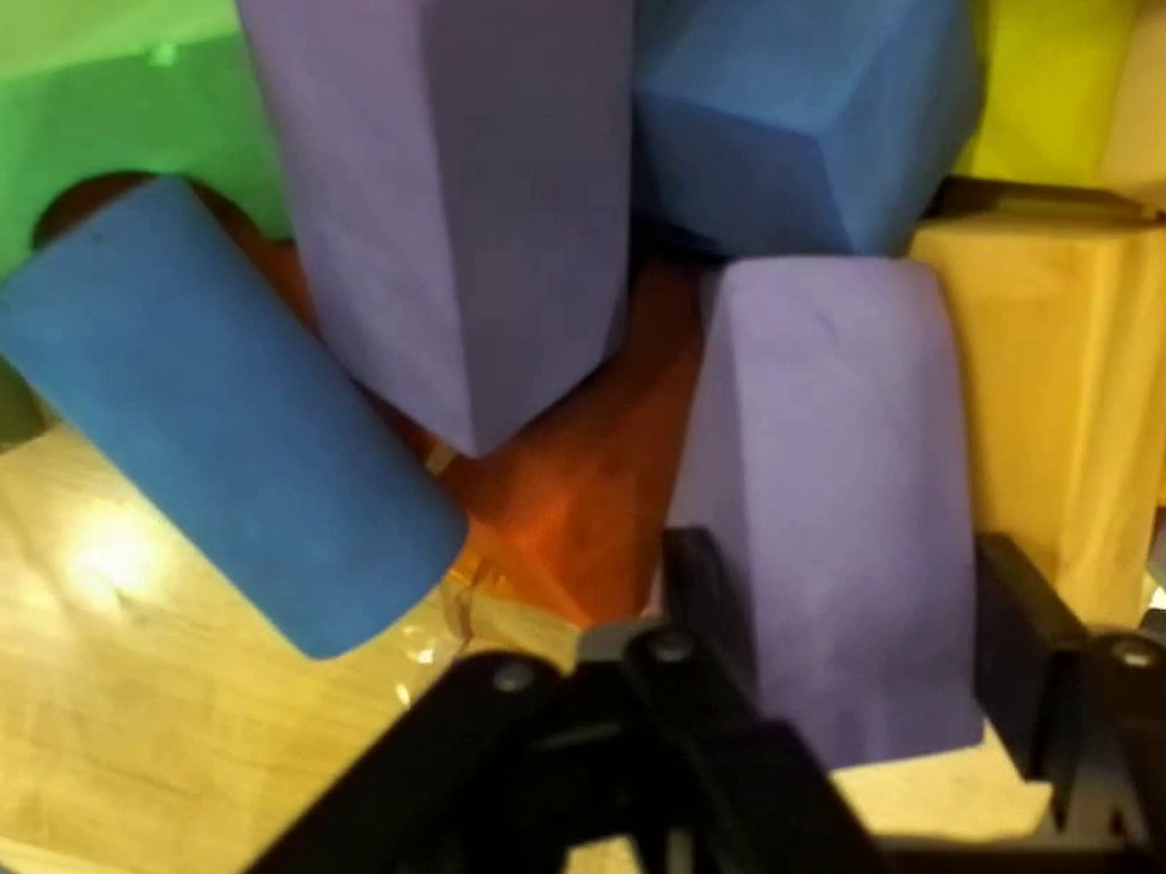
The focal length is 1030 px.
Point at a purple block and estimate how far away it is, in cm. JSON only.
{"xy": [852, 444], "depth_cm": 15.4}
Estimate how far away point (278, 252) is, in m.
0.181
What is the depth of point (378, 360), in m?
0.164
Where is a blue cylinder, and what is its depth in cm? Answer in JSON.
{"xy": [219, 415], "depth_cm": 16.4}
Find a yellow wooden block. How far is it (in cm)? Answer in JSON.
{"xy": [1064, 401], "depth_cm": 16.1}
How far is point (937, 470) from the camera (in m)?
0.157
